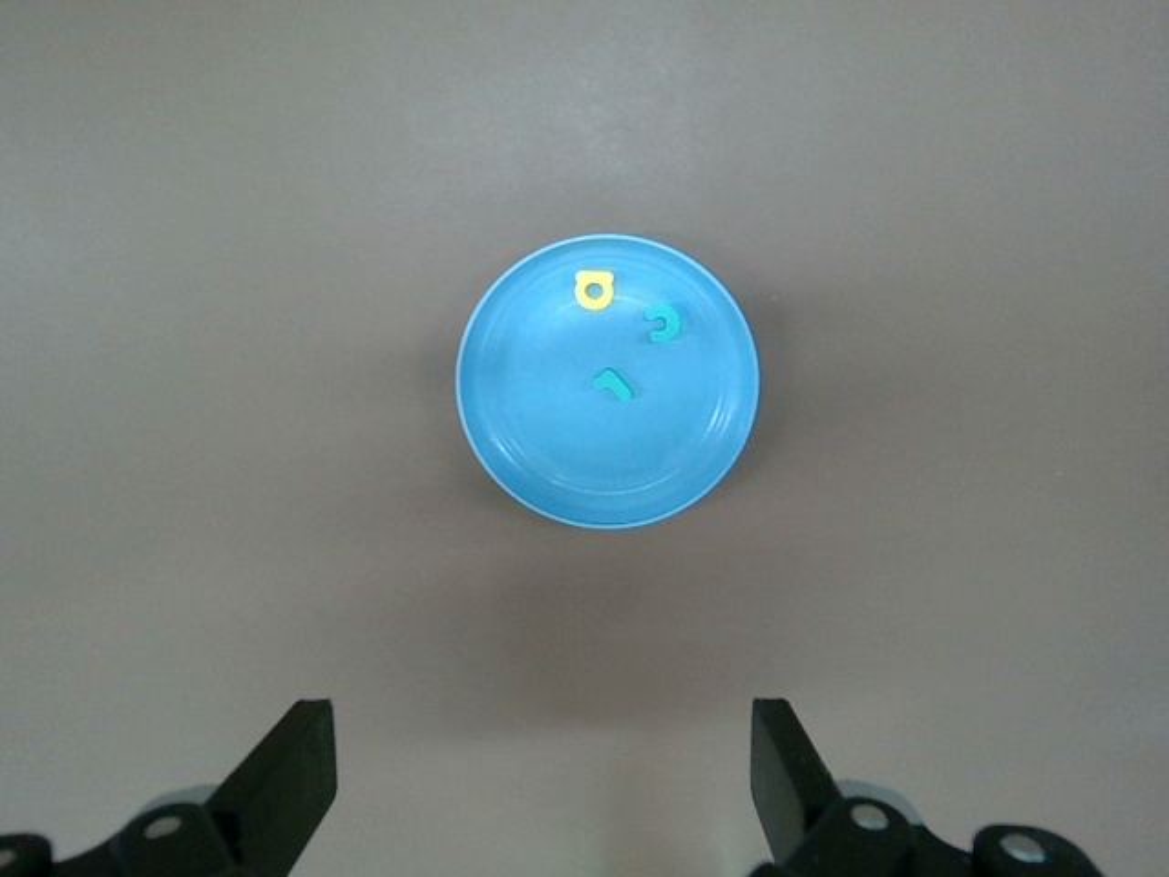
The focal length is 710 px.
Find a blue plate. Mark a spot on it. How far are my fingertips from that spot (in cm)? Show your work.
Where the fingertips would meet: pixel (545, 714), depth ~ 16.4 cm
Blue plate: pixel (607, 384), depth ~ 47.5 cm
Forward = object depth - fingertip depth = 47.5 - 16.4 = 31.1 cm
Right of the fingertips ~ 2.2 cm
Down from the fingertips ~ -10.4 cm
Total distance = sqrt(forward**2 + right**2 + down**2) = sqrt(31.1**2 + 2.2**2 + (-10.4)**2) = 32.9 cm
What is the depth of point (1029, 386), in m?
0.481
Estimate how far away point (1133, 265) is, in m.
0.456
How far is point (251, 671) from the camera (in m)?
0.557
